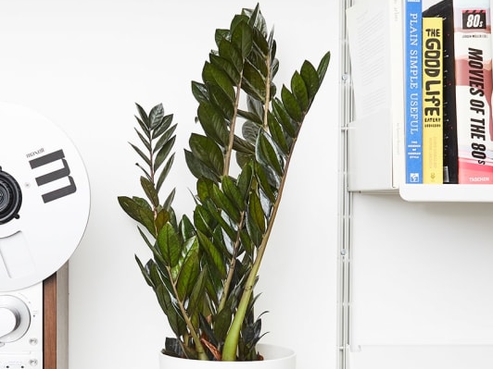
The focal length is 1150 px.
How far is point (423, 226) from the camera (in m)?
1.870
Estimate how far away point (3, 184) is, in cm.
159.6
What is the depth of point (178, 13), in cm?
185.2
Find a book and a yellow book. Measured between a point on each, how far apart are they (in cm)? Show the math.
Book: pixel (379, 72), depth ≈ 169.7 cm
Yellow book: pixel (432, 100), depth ≈ 164.8 cm
Difference across the image ≈ 8.0 cm
Depth difference = 169.7 - 164.8 = 4.9 cm
Straight-line distance = √(difference across the image² + depth difference²) = √(8.0² + 4.9²) = 9.4 cm
